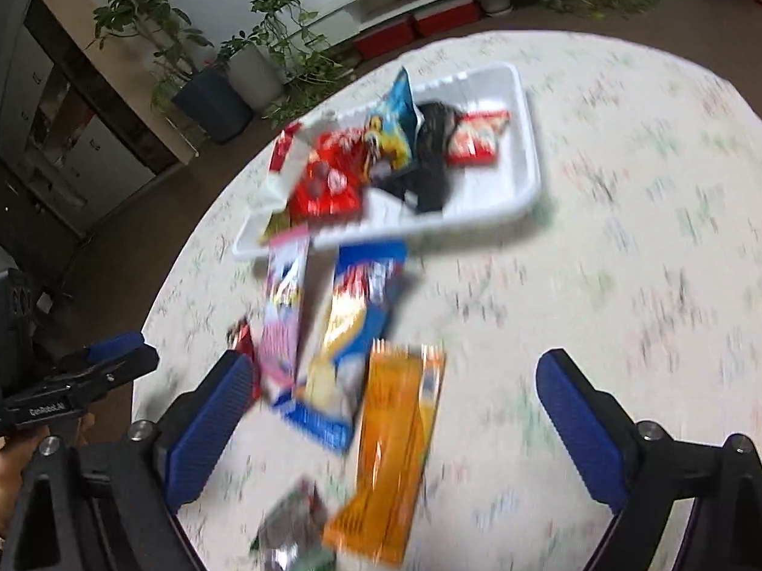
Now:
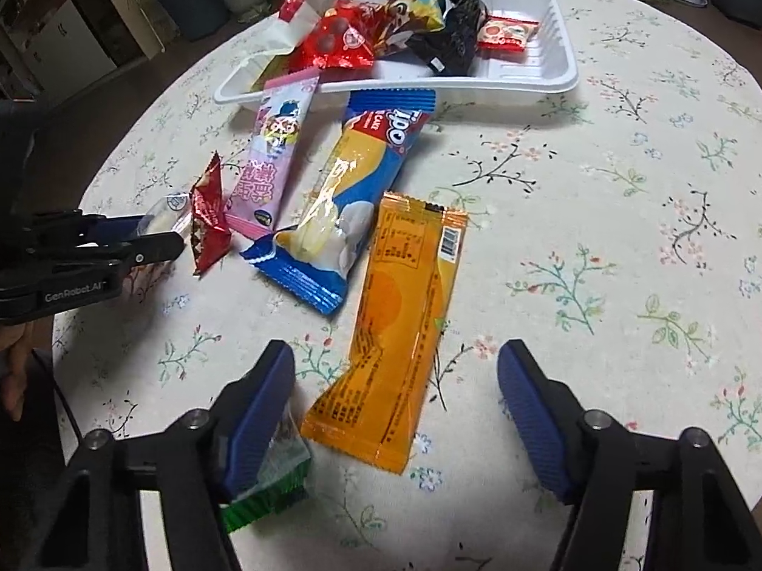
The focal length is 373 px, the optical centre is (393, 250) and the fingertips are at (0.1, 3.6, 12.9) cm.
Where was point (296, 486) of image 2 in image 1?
out of view
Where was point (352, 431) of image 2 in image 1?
[359, 537]
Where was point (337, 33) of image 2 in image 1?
[322, 178]
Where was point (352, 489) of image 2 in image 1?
out of view
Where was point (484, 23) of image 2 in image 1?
[453, 133]
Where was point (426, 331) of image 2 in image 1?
[409, 464]
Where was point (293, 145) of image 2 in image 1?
[298, 305]
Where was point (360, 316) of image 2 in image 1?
[360, 453]
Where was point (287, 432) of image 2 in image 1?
[313, 540]
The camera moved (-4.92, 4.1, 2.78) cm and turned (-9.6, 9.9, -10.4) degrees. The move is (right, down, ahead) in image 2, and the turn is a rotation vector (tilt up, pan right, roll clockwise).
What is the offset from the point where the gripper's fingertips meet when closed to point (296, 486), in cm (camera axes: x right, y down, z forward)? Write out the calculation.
Same point in image 1: out of view, so can't triangulate
Estimated depth ≈ 11.1 cm
Right of the camera ≈ -3.5 cm
Down from the camera ≈ 8.5 cm
Offset = (right, down, depth) - fingertips = (-3.5, 8.5, 11.1) - (0.1, 3.6, 12.9) = (-3.6, 4.9, -1.8) cm
Between the fingers? no
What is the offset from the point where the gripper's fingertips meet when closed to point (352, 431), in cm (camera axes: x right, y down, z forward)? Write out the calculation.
Same point in image 1: (359, 537)
Lens distortion: too large to triangulate
Estimated depth ≈ 12.6 cm
Right of the camera ≈ -1.5 cm
Down from the camera ≈ 6.7 cm
Offset = (right, down, depth) - fingertips = (-1.5, 6.7, 12.6) - (0.1, 3.6, 12.9) = (-1.6, 3.1, -0.3) cm
Between the fingers? no
